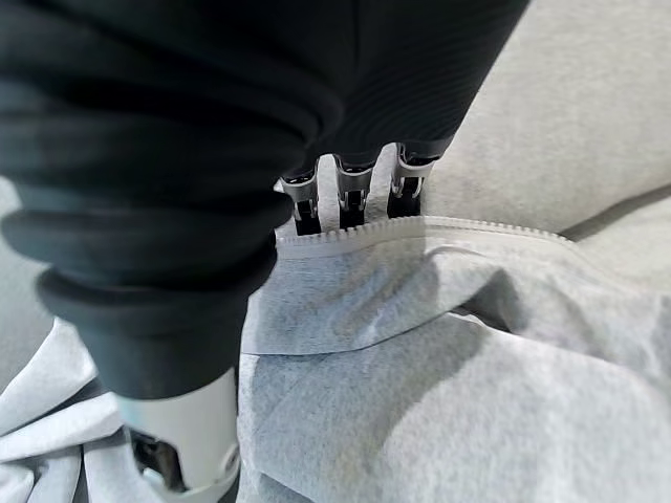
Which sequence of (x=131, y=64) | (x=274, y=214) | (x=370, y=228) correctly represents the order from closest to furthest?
(x=131, y=64), (x=274, y=214), (x=370, y=228)

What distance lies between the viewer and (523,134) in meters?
0.175

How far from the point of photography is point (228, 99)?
4.8 cm

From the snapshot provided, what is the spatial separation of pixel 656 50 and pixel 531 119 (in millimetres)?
72

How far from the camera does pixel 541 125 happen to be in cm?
17.6

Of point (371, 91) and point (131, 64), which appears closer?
point (131, 64)

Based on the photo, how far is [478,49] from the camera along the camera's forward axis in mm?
63

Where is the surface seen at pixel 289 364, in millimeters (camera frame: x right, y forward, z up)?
(-14, 154, -45)

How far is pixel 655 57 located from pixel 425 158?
15.6 cm

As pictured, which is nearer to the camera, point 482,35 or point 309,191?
point 482,35

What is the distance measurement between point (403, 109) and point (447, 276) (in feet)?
0.304

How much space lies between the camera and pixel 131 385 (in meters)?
0.063

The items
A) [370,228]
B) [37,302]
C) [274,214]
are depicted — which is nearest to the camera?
[274,214]

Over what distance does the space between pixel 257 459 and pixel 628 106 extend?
25.5 centimetres

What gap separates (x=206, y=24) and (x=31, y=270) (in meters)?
0.264

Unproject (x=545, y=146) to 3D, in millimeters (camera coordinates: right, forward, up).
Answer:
(116, 170, 62)

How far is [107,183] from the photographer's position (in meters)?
0.045

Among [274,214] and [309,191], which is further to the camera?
[309,191]

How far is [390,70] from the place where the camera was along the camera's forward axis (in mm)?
63

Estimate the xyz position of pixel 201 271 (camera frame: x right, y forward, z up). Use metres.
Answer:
(-0.020, 0.057, -0.001)

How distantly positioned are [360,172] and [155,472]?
0.121 meters

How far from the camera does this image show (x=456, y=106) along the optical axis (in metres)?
0.082

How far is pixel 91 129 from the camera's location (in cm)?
4.1
